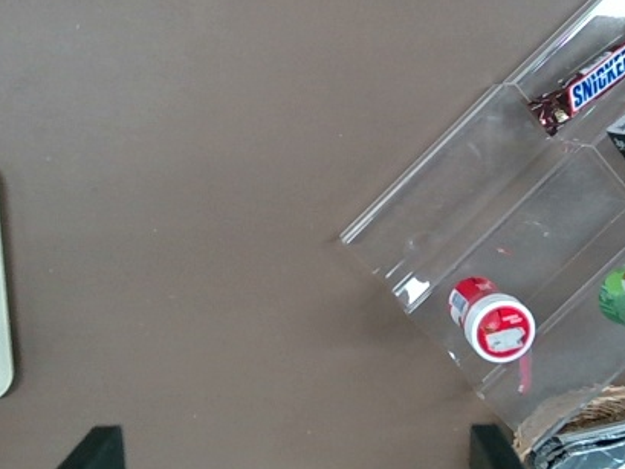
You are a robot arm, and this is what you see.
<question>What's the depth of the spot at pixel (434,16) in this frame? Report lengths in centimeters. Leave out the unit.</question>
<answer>58.5</answer>
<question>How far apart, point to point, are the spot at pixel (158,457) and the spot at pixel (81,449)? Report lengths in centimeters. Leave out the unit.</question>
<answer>59.3</answer>
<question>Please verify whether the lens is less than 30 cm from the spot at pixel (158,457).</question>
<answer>no</answer>
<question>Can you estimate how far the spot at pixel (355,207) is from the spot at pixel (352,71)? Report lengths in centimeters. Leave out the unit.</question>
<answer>13.6</answer>
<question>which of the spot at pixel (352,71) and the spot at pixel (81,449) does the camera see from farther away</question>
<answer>spot at pixel (352,71)</answer>
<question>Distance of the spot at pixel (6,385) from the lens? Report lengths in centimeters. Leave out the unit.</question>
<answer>66.0</answer>
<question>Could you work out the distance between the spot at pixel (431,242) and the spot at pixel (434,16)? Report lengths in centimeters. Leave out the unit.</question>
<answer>22.5</answer>
